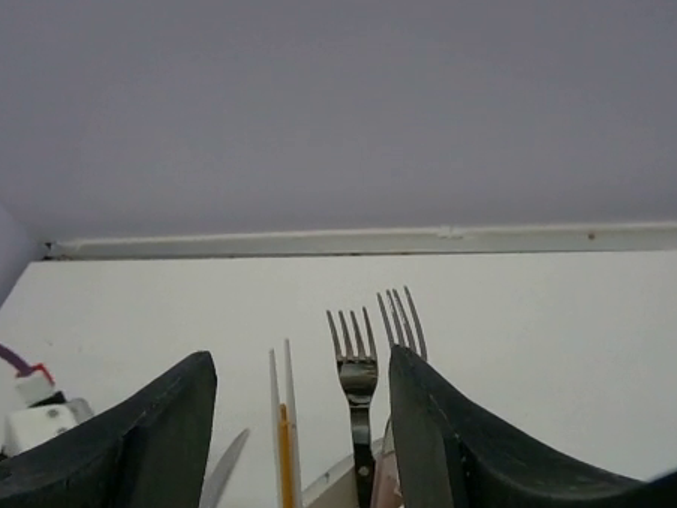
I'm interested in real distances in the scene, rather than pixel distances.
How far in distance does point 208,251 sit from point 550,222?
410mm

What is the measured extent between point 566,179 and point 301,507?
0.394m

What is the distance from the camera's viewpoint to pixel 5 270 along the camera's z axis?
0.839m

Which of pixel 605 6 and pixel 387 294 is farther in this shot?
pixel 387 294

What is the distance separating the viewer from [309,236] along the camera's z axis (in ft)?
2.331

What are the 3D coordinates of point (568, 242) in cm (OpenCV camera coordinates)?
(22.7, -1.1, 59.2)

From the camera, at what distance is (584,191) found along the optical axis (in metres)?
0.570

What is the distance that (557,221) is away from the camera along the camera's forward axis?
0.607 metres

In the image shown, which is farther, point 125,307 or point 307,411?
point 125,307

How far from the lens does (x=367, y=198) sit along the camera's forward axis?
0.647 meters

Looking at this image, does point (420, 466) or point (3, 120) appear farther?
point (3, 120)

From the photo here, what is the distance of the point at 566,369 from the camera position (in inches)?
19.49

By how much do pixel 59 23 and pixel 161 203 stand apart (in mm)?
245

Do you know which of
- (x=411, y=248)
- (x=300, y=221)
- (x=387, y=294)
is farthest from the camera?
(x=300, y=221)

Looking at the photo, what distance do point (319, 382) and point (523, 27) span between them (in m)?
0.349

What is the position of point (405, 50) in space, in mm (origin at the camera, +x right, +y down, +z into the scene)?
(54, -167, 497)

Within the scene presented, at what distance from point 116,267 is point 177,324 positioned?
0.165 m

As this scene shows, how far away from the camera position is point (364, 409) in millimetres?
338

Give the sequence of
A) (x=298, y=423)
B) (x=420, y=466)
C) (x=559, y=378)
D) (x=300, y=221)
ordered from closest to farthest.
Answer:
(x=420, y=466), (x=559, y=378), (x=298, y=423), (x=300, y=221)

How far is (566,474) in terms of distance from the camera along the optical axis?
0.233ft

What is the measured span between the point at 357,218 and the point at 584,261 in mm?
246

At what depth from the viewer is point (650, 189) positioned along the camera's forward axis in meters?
0.550

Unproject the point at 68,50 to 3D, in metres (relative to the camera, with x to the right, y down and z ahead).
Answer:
(-0.265, -0.199, 0.579)
